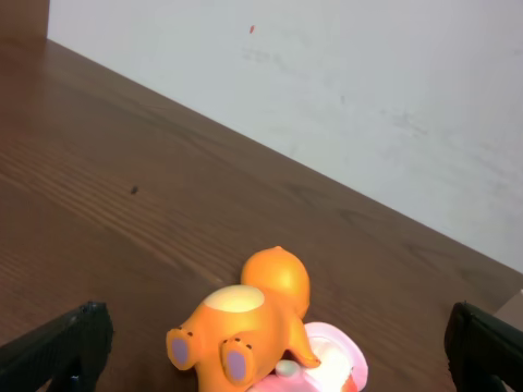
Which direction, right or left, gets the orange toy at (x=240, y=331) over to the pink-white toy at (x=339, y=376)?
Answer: right
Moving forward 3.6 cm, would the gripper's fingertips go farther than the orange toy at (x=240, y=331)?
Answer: no
